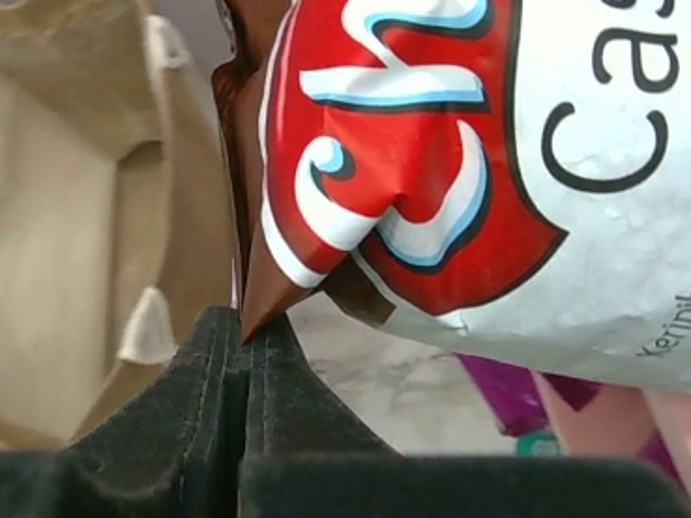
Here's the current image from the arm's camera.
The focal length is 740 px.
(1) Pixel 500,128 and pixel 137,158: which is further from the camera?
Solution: pixel 137,158
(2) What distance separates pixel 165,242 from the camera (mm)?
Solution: 355mm
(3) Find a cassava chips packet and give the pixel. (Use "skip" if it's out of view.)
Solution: 517,53
